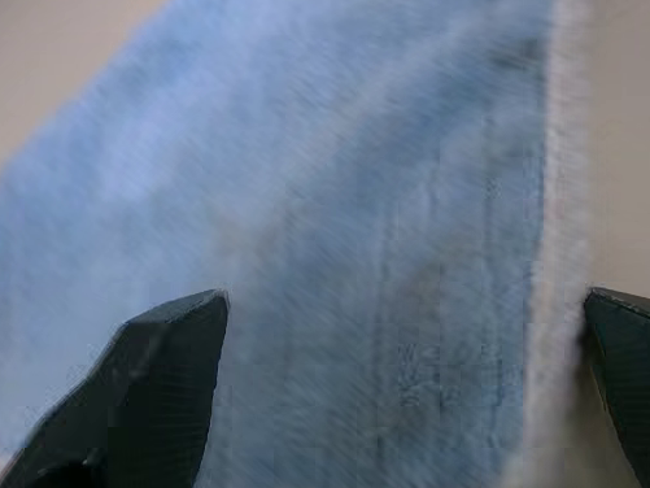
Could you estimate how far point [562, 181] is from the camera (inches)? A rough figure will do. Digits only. 4
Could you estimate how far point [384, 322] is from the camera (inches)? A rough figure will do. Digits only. 4
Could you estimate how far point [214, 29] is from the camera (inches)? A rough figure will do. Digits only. 8
